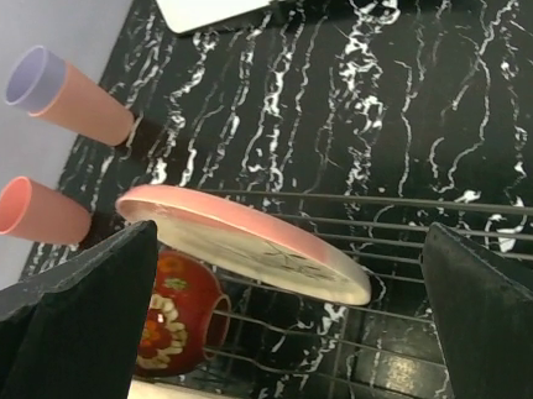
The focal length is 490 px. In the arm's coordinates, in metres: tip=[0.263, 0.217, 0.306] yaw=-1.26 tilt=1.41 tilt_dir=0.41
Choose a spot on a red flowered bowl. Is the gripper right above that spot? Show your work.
Red flowered bowl: pixel (182, 321)
Going straight down, the gripper lands at: (496, 352)
Offset right in the picture ≈ -0.217 m
Offset up in the picture ≈ 0.030 m
Picture right, in the arm's axes = (cos(yaw), sin(yaw)) = (cos(-1.26), sin(-1.26)) = (0.306, -0.952)
Picture up, in the arm's axes = (-sin(yaw), cos(yaw)) = (0.952, 0.306)
Move = offset right × picture right + offset up × picture up = -0.217 × (0.306, -0.952) + 0.030 × (0.952, 0.306) = (-0.038, 0.216) m
New position = tip + move = (0.263, 0.217) + (-0.038, 0.216) = (0.225, 0.433) m
Distance to move = √((-0.038)² + 0.216²) = 0.219 m
Lined up (within 0.02 m)? 0.219 ≥ 0.02, so no
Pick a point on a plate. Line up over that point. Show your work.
Plate: pixel (209, 241)
Going straight down, the gripper lands at: (496, 352)
Offset right in the picture ≈ -0.183 m
Offset up in the picture ≈ 0.089 m
Picture right, in the arm's axes = (cos(yaw), sin(yaw)) = (cos(-1.26), sin(-1.26)) = (0.306, -0.952)
Picture up, in the arm's axes = (-sin(yaw), cos(yaw)) = (0.952, 0.306)
Move = offset right × picture right + offset up × picture up = -0.183 × (0.306, -0.952) + 0.089 × (0.952, 0.306) = (0.029, 0.201) m
New position = tip + move = (0.263, 0.217) + (0.029, 0.201) = (0.292, 0.418) m
Distance to move = √(0.029² + 0.201²) = 0.203 m
Lined up already (within 0.02 m)? 0.203 ≥ 0.02, so no
